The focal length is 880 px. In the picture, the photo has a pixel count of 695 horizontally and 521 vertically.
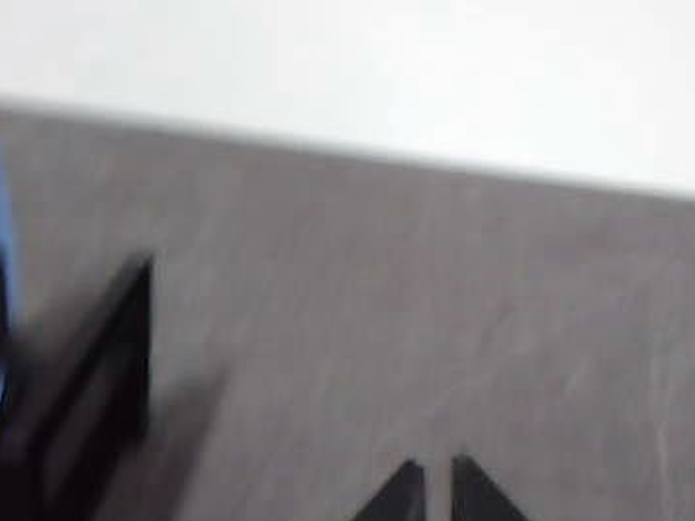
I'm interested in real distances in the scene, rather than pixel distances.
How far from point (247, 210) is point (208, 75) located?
17.4cm

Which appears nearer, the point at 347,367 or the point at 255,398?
the point at 255,398

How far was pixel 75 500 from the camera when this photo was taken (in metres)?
0.30

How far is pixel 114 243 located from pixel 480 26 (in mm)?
339

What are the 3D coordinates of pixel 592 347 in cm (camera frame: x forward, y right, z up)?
(47.7, 13.5, -4.8)

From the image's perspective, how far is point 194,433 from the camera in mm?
376

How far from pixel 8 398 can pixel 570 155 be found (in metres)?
0.52

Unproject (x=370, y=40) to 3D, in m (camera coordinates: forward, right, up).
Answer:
(0.704, 0.019, 0.175)

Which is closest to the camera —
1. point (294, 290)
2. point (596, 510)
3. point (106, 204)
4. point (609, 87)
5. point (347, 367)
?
point (596, 510)

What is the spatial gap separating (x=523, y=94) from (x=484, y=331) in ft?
0.98

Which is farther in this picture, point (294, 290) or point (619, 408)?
point (294, 290)

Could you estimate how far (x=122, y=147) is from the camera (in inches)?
26.72

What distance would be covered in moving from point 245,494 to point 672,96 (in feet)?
1.71

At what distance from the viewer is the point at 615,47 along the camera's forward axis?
2.271ft

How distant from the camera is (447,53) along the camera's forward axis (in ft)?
2.31

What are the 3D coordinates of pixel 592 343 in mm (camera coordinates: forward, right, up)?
(480, 136, -46)

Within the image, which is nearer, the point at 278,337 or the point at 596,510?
the point at 596,510

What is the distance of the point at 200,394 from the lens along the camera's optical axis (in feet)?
1.32

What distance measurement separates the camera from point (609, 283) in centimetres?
55.7

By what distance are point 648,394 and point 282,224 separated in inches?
10.31

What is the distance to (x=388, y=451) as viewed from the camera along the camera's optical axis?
0.38m

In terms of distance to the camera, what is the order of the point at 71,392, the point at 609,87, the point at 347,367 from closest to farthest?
the point at 71,392 < the point at 347,367 < the point at 609,87

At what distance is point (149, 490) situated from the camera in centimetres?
34.2
